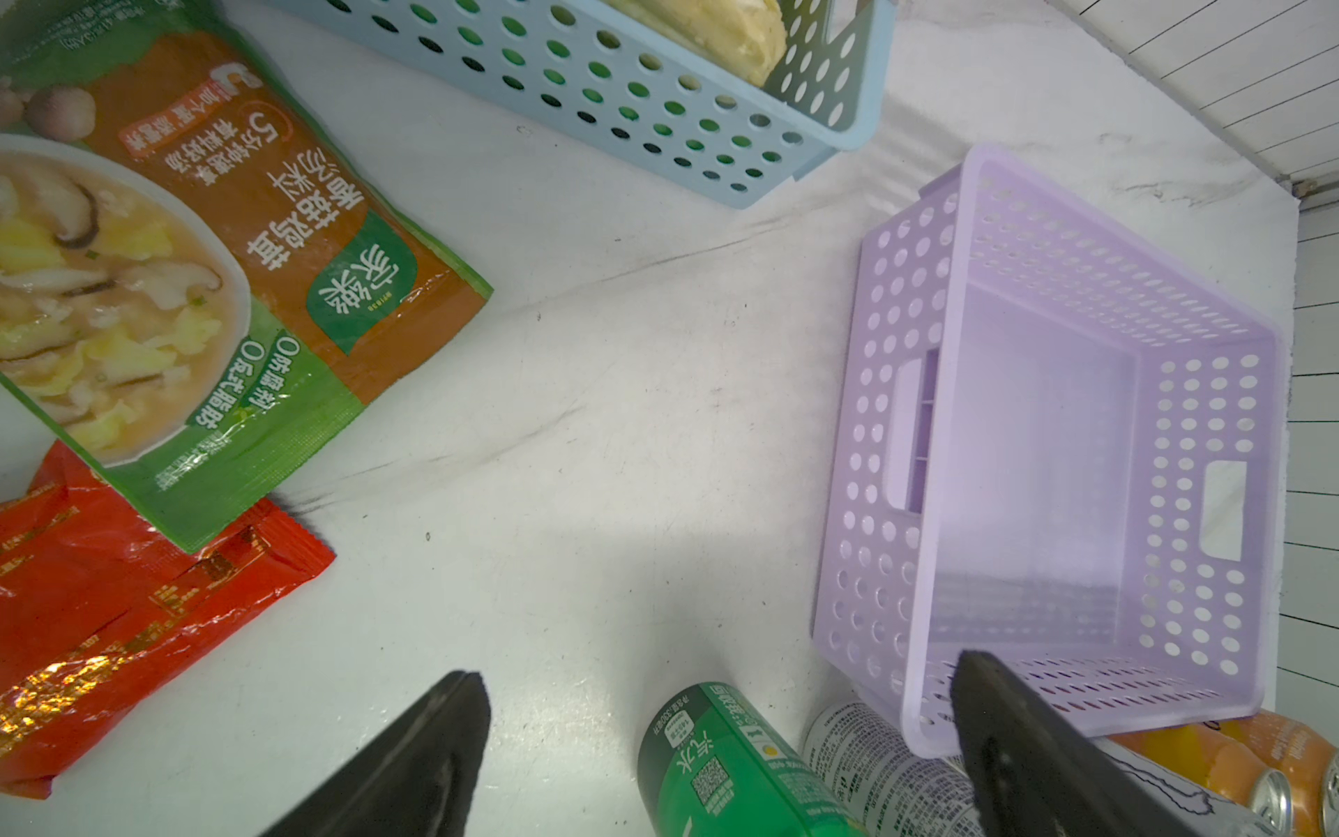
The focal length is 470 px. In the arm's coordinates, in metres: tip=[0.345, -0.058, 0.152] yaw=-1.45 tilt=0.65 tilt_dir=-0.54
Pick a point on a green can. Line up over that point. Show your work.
Green can: pixel (722, 777)
Spot straight below the gripper: (570, 546)
Offset right in the image ≈ 0.047 m
Offset up in the image ≈ -0.076 m
Image right, in the arm's axes = (cos(yaw), sin(yaw)) = (cos(-1.45), sin(-1.45)) = (0.121, -0.993)
Image up, in the arm's axes = (-sin(yaw), cos(yaw)) = (0.993, 0.121)
Move = offset right × image right + offset up × image up = 0.047 × (0.121, -0.993) + (-0.076) × (0.993, 0.121) = (-0.070, -0.056) m
Goal = tip + move = (0.345, -0.058) + (-0.070, -0.056) = (0.275, -0.114) m
Length of the move = √((-0.070)² + (-0.056)²) = 0.090 m
Lined up before the move (within 0.02 m)? 0.090 ≥ 0.02, so no
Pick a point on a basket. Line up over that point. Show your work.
Basket: pixel (1053, 521)
Spot straight below the gripper: (570, 546)
Offset right in the image ≈ 0.362 m
Offset up in the image ≈ -0.016 m (measured parallel to the ground, though from here the point appears above the landing spot)
Image right, in the arm's axes = (cos(yaw), sin(yaw)) = (cos(-1.45), sin(-1.45)) = (0.121, -0.993)
Image up, in the arm's axes = (-sin(yaw), cos(yaw)) = (0.993, 0.121)
Move = offset right × image right + offset up × image up = 0.362 × (0.121, -0.993) + (-0.016) × (0.993, 0.121) = (0.028, -0.361) m
Goal = tip + move = (0.345, -0.058) + (0.028, -0.361) = (0.373, -0.419) m
Length of the move = √(0.028² + (-0.361)²) = 0.362 m
Lined up before the move (within 0.02 m)? 0.362 ≥ 0.02, so no
